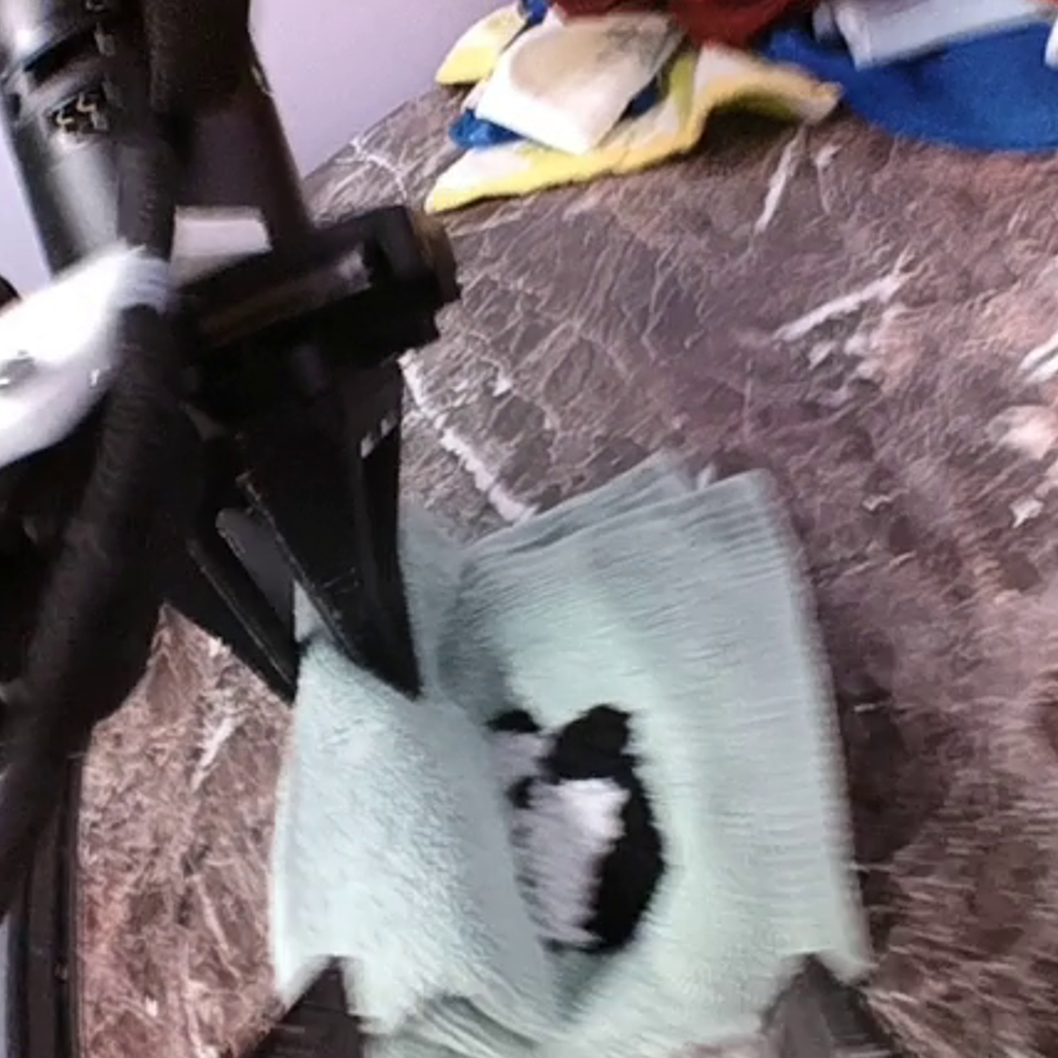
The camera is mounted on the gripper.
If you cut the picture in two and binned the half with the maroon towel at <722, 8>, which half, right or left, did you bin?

right

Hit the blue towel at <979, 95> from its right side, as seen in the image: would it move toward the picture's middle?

yes

